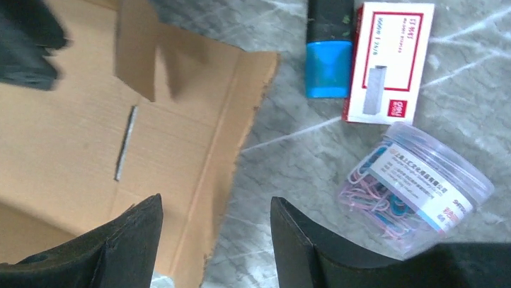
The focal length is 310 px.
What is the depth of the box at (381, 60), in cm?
17.1
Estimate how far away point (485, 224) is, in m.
0.196
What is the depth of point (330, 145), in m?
0.205
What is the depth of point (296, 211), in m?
0.117
